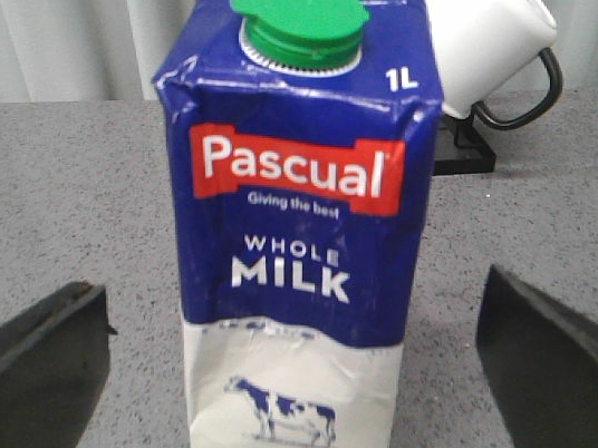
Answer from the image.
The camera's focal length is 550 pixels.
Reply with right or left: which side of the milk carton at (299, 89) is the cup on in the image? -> right
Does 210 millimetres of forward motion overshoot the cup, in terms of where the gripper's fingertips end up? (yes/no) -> No.
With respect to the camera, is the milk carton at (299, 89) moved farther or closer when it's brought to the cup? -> farther
